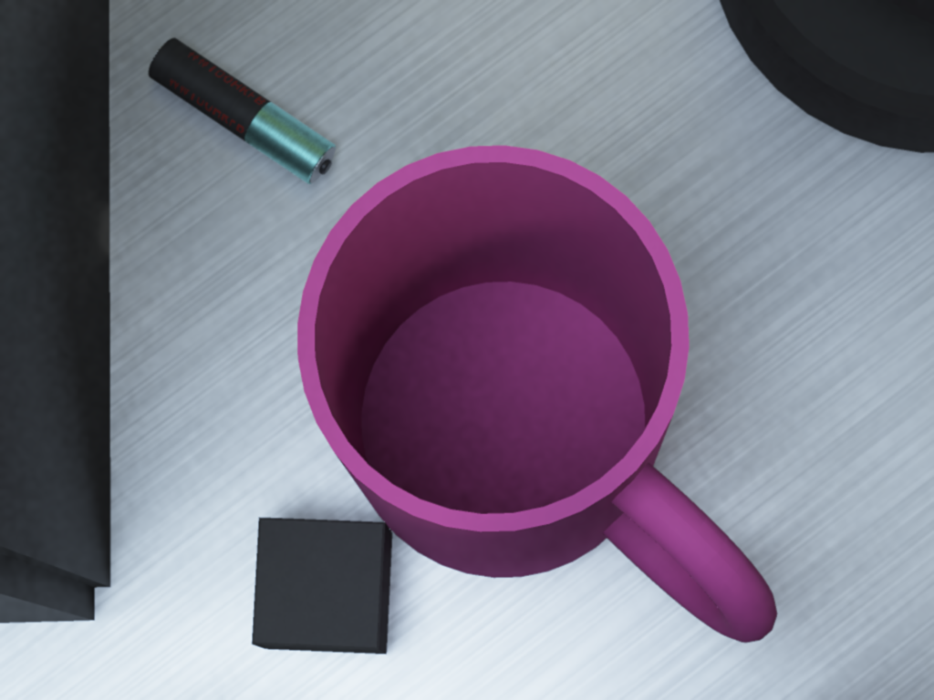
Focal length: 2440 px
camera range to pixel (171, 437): 531 millimeters
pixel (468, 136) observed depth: 540 millimeters
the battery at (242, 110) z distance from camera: 532 millimeters
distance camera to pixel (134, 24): 547 millimeters
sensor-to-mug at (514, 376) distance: 527 millimeters
